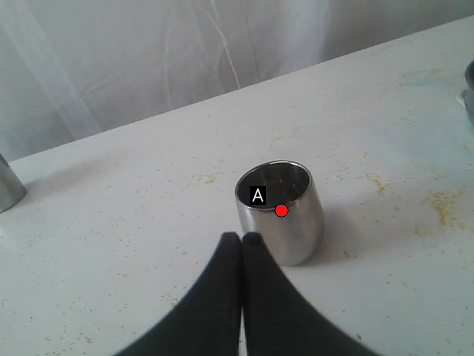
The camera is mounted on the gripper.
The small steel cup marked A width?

Roughly 72 mm

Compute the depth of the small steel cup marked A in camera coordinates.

Roughly 286 mm

